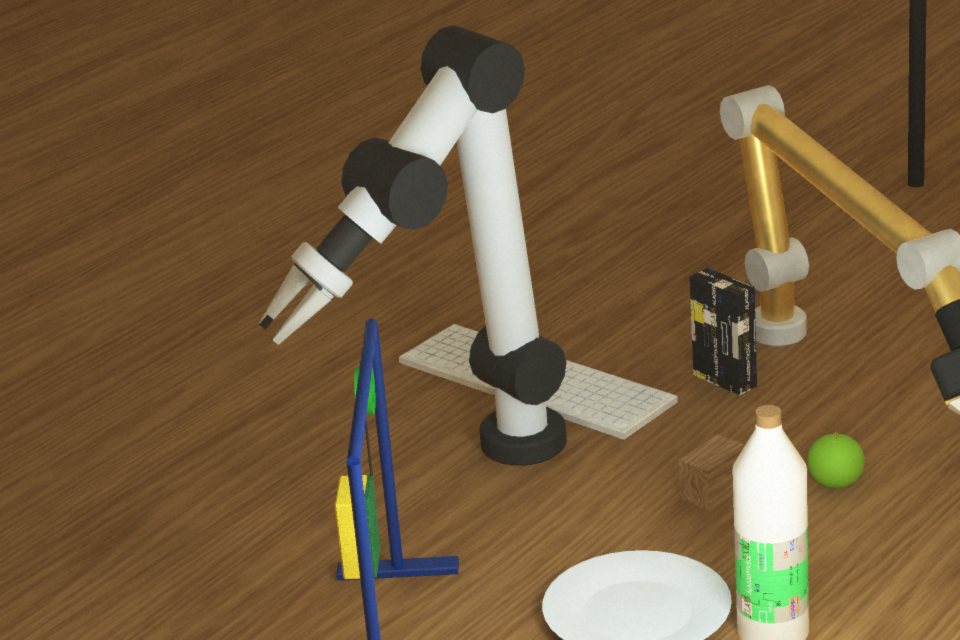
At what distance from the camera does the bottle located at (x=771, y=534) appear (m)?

2.77

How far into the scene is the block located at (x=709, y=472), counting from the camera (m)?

3.12

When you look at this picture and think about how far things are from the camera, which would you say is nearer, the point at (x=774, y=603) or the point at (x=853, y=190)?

point at (x=774, y=603)

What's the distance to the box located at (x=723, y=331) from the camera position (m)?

3.40

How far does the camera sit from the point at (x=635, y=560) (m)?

3.03

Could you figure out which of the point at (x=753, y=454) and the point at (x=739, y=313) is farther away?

point at (x=739, y=313)

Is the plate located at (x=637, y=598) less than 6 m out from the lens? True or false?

True

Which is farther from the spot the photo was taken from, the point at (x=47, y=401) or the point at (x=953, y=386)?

point at (x=47, y=401)

